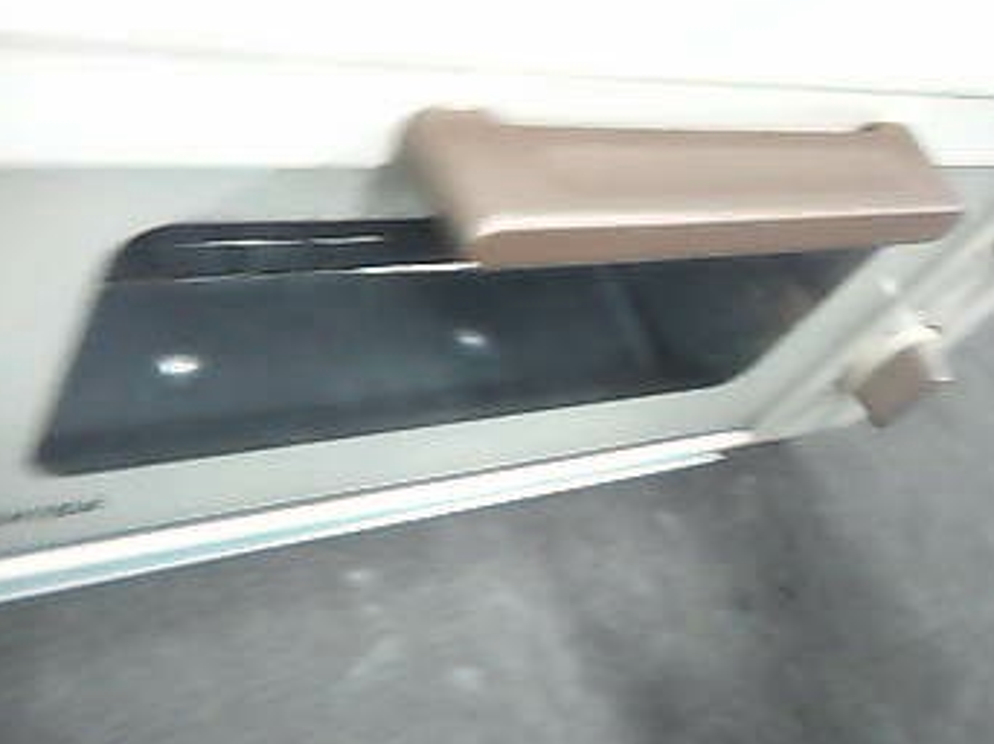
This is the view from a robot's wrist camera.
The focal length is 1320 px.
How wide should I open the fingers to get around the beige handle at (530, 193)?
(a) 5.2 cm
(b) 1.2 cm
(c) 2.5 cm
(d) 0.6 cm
c
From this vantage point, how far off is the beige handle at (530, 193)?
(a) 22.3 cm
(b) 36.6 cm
a
